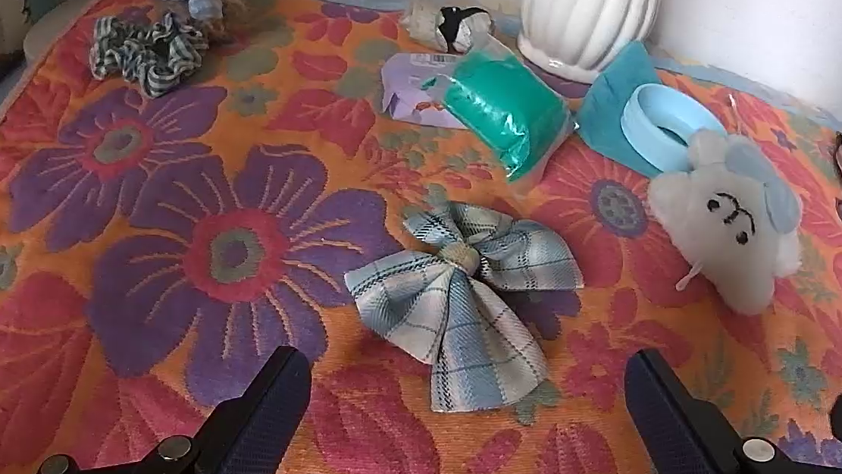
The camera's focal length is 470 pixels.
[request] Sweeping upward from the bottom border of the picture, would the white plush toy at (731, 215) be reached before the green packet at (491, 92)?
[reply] yes
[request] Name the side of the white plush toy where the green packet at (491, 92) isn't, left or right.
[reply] right
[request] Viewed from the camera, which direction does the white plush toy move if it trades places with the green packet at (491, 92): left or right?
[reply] left
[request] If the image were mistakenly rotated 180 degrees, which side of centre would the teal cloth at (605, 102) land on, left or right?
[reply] left
